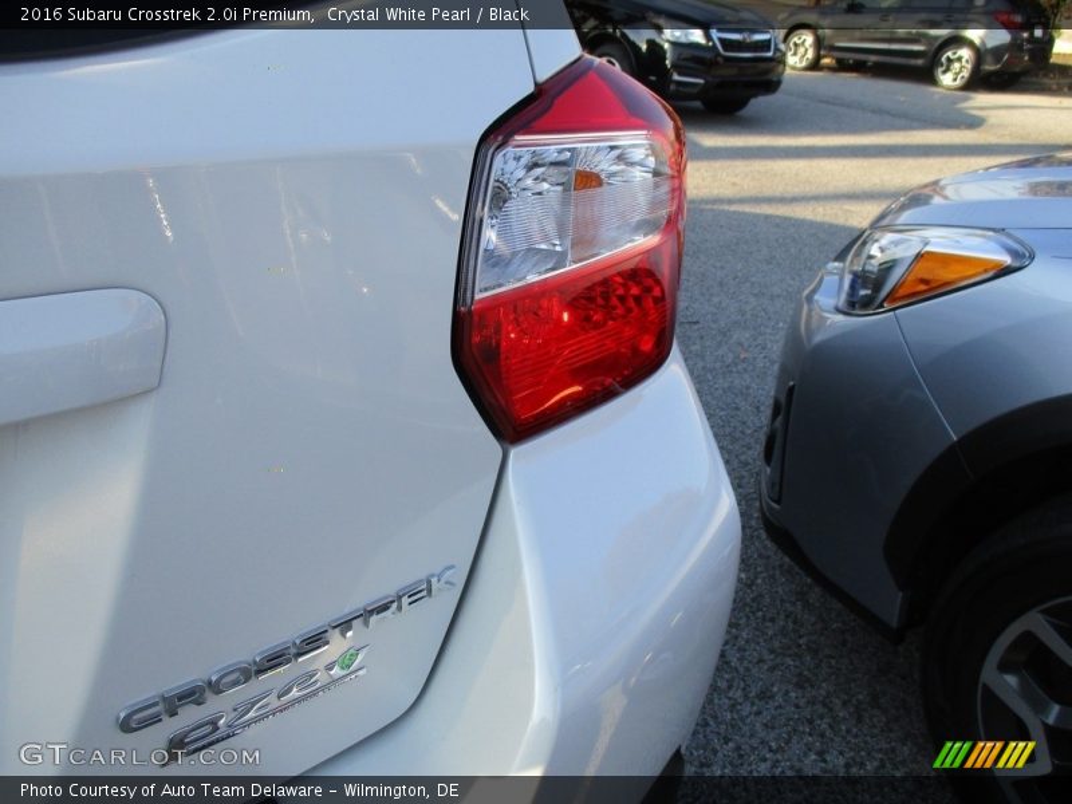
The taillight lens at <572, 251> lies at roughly 1.45 m from the camera.
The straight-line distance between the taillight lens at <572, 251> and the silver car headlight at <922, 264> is 0.97 m.
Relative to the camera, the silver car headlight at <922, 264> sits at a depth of 2.22 m.
